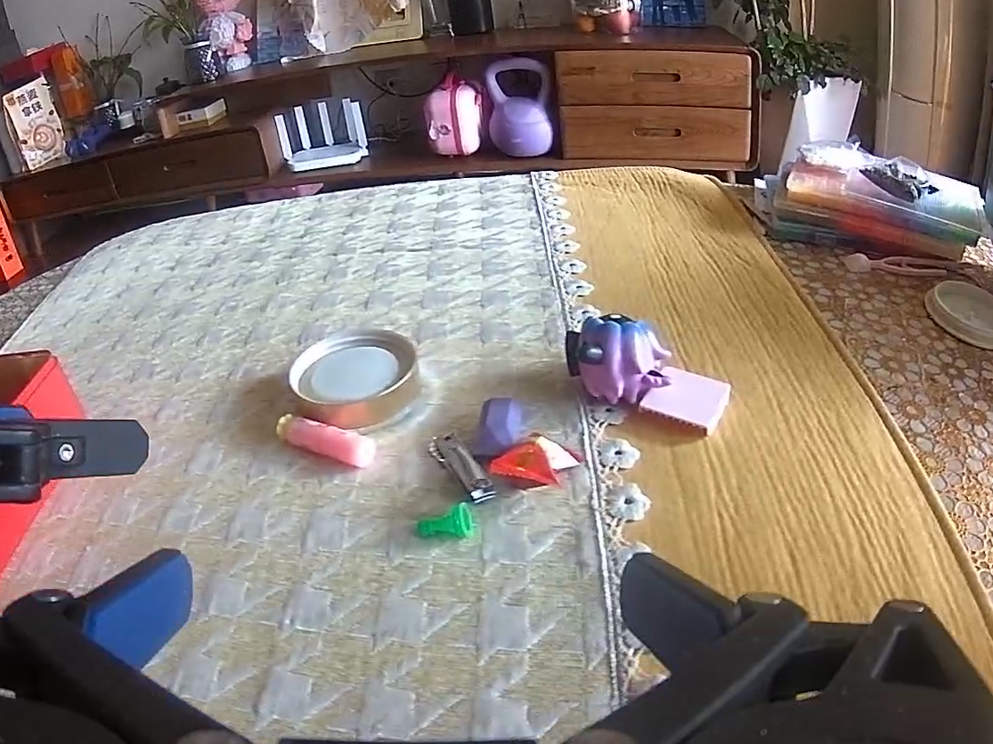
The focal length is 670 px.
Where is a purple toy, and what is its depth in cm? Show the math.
Pixel: (618, 359)
Endpoints: (582, 384), (653, 330)
Apparent size = √((653 - 582)² + (384 - 330)²) = 89 px
Actual size ≈ 4.8 cm
Distance from the camera = focal length · actual size / apparent size = 670 · 4.8 / 89 = 36.1 cm
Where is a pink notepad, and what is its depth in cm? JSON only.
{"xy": [692, 400], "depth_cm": 33.6}
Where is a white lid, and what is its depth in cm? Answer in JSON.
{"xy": [959, 307], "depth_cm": 36.6}
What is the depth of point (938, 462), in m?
0.278
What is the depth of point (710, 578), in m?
0.259
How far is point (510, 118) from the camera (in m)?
1.576
